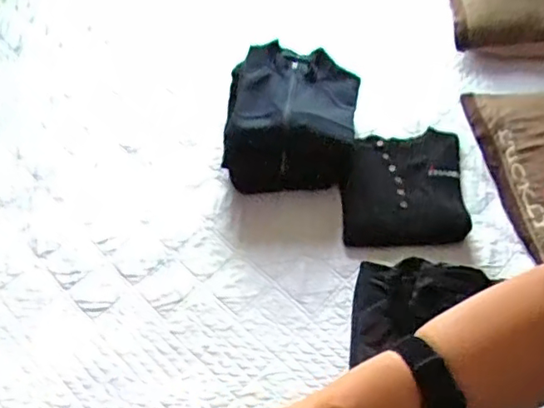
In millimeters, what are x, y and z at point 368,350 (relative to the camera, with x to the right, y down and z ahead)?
(162, 246, 941)

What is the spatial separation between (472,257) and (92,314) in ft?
2.29

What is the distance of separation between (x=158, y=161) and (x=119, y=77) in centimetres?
29.8

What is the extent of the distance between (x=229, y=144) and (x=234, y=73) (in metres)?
0.15

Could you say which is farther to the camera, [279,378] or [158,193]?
[158,193]

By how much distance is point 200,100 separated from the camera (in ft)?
4.02

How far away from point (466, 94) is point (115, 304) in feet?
3.06

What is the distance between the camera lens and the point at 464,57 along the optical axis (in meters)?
1.30

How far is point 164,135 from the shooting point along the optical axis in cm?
124.4

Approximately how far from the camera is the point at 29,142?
1.28 metres

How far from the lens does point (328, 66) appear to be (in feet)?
4.26

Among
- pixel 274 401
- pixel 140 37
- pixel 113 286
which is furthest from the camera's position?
pixel 140 37

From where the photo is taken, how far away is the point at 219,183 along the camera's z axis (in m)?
1.15

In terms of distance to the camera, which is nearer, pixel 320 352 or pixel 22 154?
pixel 320 352

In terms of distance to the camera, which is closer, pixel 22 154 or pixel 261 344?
pixel 261 344

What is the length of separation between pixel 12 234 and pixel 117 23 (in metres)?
0.63

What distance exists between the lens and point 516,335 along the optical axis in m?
0.37

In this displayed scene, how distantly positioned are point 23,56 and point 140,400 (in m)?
1.00

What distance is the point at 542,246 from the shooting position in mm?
1005

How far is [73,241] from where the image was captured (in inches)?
43.76

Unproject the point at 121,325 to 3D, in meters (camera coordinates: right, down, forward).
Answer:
(-0.265, 0.215, 0.994)

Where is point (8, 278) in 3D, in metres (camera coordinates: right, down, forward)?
(-0.497, 0.141, 1.062)

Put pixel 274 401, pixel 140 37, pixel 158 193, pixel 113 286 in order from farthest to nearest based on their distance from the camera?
pixel 140 37 → pixel 158 193 → pixel 113 286 → pixel 274 401
